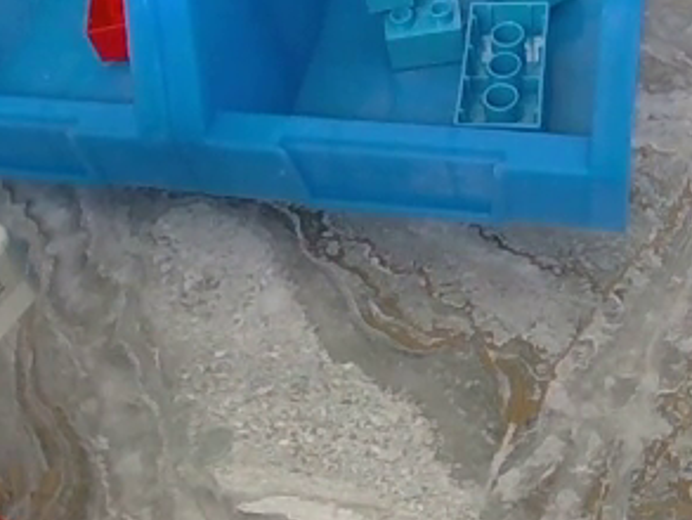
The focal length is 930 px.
(1) How far back is the spot at x=653, y=133 relative to the spot at x=431, y=464, as seen by the camera?
1: 24 mm 2: 48 mm
Solution: 2
(2) How far back is the spot at x=140, y=256 relative to the spot at x=194, y=8, as seen by the camera?
1: 206 mm 2: 69 mm 3: 120 mm
Solution: 2
(3) The spot at x=653, y=133 and the spot at x=412, y=336: distance?
1: 122 mm 2: 60 mm
Solution: 1
(4) Find the distance between the spot at x=412, y=336 and the camera.
1: 1232 mm 2: 629 mm 3: 322 mm
Solution: 3
(5) How far is the spot at x=194, y=8 to the spot at x=161, y=417?
1: 138 mm 2: 69 mm
Solution: 1
(6) So how far is the spot at x=431, y=464 from the spot at x=265, y=147?
1: 53 mm 2: 115 mm 3: 24 mm
Solution: 2
(7) the depth at the spot at x=161, y=417?
1: 326 mm 2: 592 mm
Solution: 1
(8) the depth at the spot at x=265, y=147?
1: 66 mm 2: 309 mm 3: 143 mm
Solution: 2
